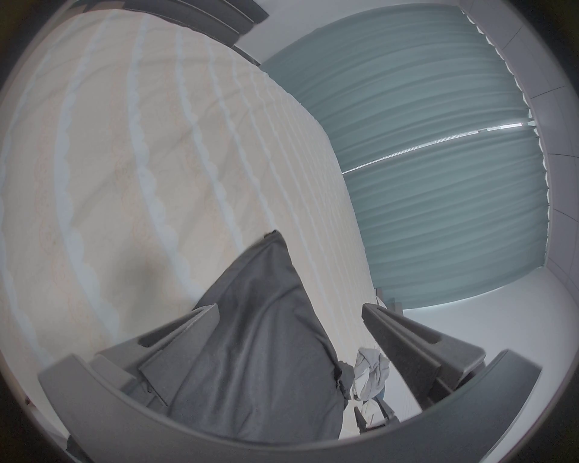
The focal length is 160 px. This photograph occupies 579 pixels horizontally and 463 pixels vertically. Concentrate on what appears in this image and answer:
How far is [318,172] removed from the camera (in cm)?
55.4

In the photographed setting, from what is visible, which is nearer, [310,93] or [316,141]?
[316,141]

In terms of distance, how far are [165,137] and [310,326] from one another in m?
0.35

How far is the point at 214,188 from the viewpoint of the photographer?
0.561 ft

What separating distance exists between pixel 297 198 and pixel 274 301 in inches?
8.98

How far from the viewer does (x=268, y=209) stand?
24.8cm

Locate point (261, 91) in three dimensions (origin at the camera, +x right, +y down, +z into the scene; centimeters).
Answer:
(-7.2, -37.7, 33.0)

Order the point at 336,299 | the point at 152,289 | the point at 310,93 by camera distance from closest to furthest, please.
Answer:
the point at 152,289 → the point at 336,299 → the point at 310,93

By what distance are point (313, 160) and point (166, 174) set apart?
0.50 metres

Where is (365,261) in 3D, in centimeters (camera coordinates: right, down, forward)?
(57.1, 22.6, 109.1)

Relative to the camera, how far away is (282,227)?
0.27m

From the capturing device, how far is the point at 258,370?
0.15 m

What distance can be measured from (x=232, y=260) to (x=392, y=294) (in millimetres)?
1932

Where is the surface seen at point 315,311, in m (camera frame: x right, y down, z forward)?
(0.055, 0.166, 0.301)

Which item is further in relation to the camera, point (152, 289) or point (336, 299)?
point (336, 299)

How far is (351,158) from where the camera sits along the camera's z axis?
1.29 meters

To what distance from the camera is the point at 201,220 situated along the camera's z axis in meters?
0.15

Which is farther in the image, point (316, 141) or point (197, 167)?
point (316, 141)

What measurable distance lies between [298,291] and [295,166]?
293 millimetres

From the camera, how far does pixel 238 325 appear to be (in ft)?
0.50

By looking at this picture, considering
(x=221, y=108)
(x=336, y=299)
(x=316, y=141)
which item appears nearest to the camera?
(x=221, y=108)

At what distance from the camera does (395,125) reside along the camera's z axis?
3.343 ft

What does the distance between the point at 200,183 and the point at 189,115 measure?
0.10 m
